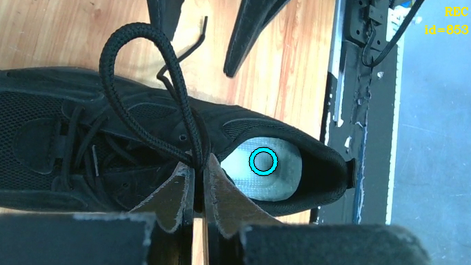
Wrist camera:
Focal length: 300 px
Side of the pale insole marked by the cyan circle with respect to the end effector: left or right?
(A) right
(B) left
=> (A)
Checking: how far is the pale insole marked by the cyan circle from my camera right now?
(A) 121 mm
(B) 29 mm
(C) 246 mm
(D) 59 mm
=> (C)
